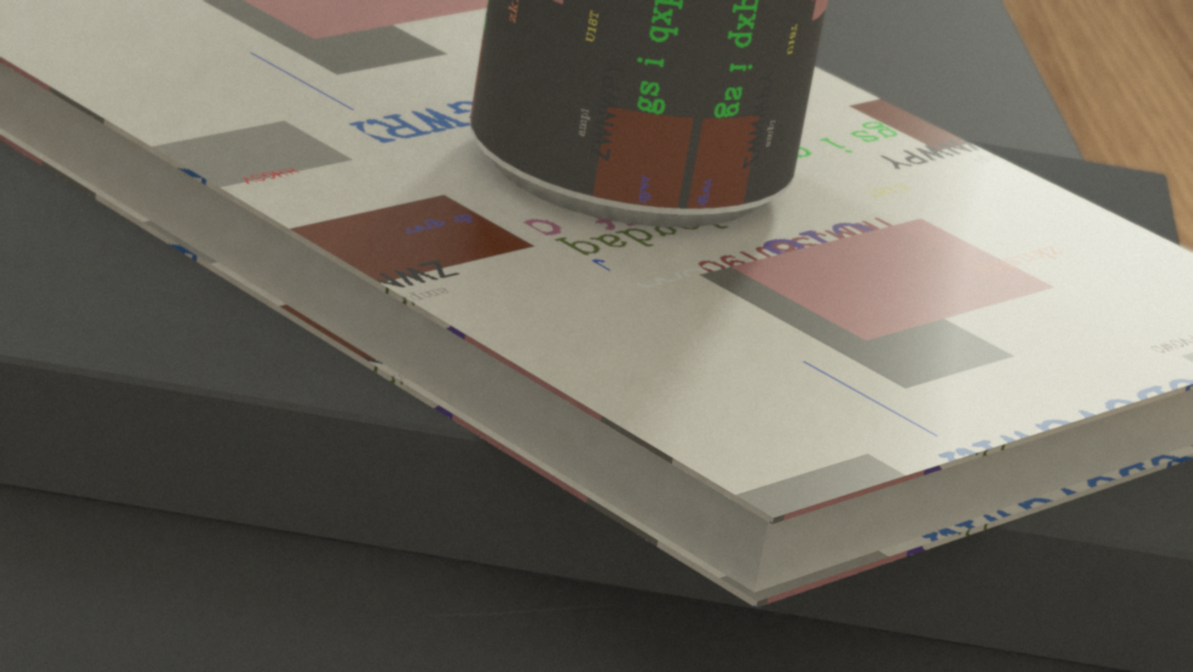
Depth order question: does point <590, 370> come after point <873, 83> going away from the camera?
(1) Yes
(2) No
(2)
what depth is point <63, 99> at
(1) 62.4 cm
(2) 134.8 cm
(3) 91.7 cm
(1)
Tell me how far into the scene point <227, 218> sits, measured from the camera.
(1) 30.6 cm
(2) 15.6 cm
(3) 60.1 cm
(3)
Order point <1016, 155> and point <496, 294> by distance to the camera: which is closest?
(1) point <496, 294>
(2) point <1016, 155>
(1)
